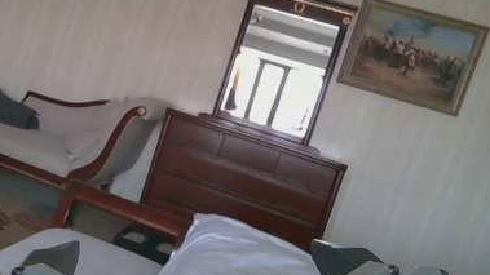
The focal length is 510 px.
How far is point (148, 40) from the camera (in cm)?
374.1
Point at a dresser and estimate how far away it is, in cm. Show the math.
Pixel: (213, 167)
Endpoints: (155, 155), (331, 207)
Apparent size = sqrt((331 - 155)**2 + (207 - 155)**2) = 184 px
Physical size ~ 113.1 cm
Distance from the camera = focal length * physical size / apparent size = 510 * 113.1 / 184 = 313.5 cm
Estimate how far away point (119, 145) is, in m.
3.119
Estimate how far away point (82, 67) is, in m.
3.846
